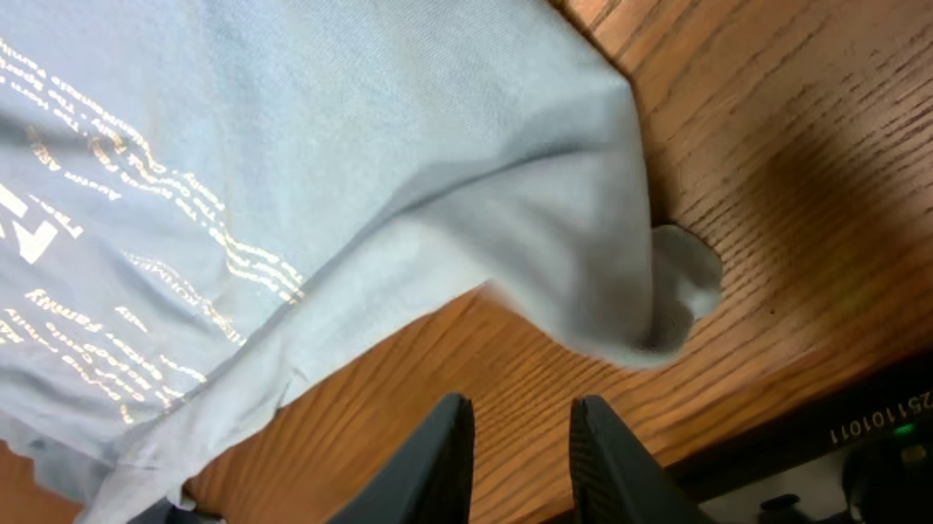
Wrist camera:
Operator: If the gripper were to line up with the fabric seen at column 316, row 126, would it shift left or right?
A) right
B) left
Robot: B
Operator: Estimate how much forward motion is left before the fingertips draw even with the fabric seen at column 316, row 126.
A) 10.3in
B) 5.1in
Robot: B
